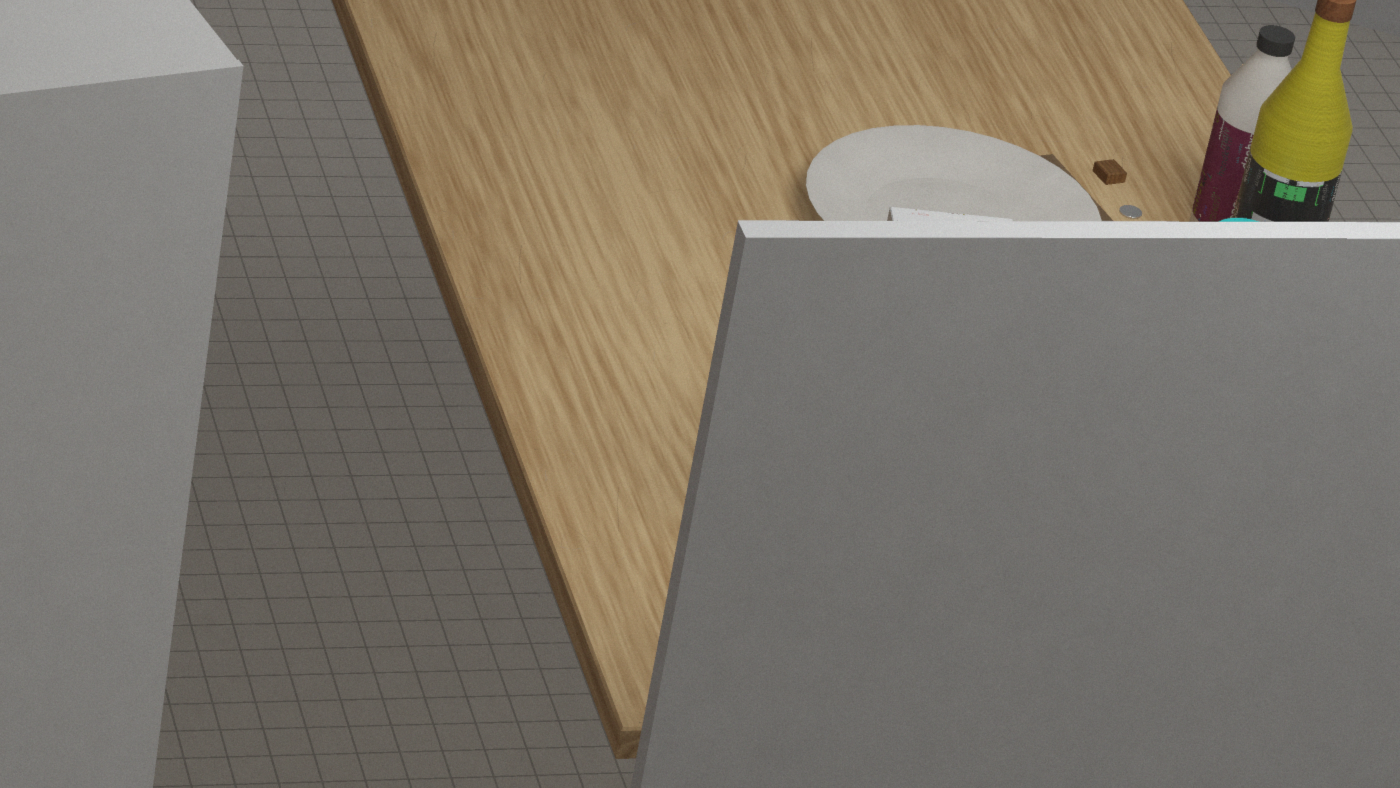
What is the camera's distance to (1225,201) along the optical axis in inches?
167.75

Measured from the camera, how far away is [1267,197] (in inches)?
161.83

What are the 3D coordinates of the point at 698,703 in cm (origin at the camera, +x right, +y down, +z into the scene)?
(-0.1, 21.1, 348.1)

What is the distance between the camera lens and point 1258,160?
4.107 metres

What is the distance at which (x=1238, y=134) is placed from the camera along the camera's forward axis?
4.227 metres

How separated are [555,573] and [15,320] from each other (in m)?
0.767

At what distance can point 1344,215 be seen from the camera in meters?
6.082

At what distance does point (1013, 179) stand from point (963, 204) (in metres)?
0.060

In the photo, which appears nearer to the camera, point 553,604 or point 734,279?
point 734,279

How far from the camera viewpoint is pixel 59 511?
317.8 centimetres

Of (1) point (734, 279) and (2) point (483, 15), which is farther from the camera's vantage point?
(2) point (483, 15)

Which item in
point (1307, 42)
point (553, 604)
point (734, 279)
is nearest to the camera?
point (734, 279)

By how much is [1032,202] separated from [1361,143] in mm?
2032

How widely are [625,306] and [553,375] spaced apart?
5.00 inches

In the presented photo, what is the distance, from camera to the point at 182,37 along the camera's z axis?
307.0 cm

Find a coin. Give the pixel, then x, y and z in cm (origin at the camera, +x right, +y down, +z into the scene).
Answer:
(1130, 211), at (36.3, -15.4, 431.0)

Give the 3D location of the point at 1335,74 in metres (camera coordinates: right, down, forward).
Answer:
(0.506, -0.254, 4.071)

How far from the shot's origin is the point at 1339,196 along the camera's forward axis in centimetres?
611.9
